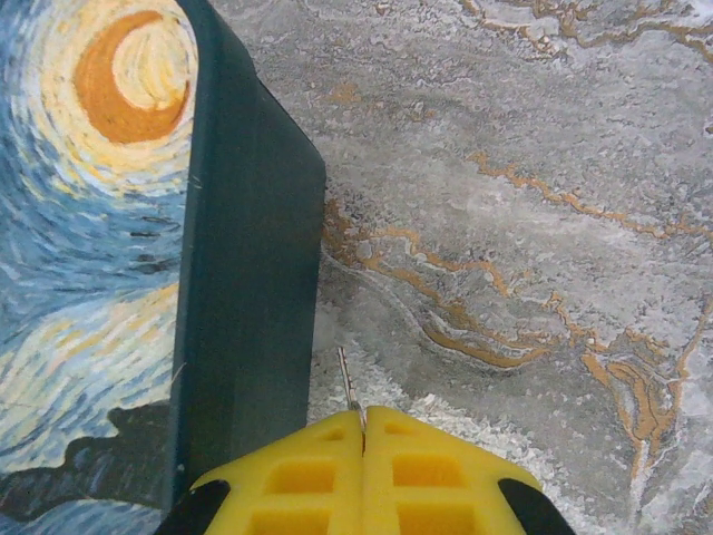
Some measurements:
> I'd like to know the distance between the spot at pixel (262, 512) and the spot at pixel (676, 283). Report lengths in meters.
The distance is about 0.121 meters.
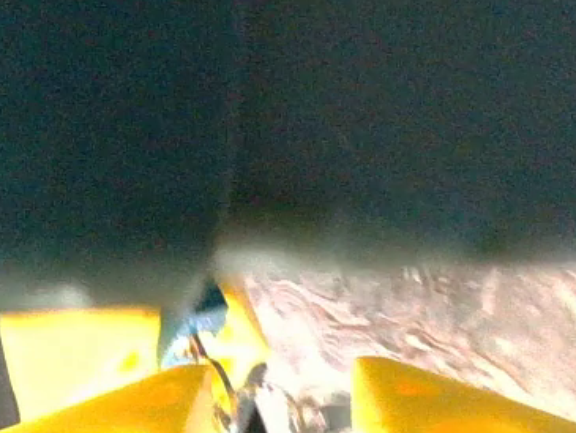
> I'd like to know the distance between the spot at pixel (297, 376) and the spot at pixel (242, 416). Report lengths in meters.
The distance is about 0.123 meters.
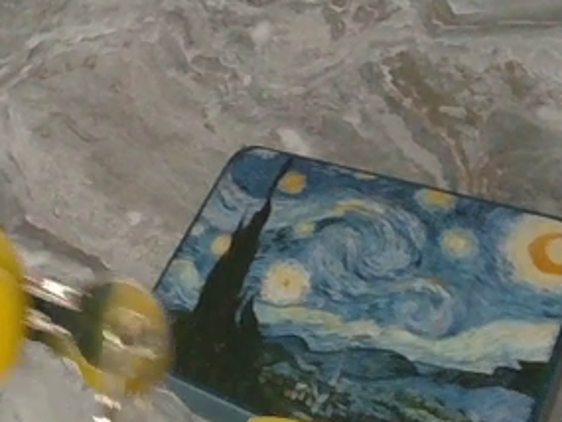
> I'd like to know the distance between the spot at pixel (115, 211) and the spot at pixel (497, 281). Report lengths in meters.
The distance is about 0.263 meters.
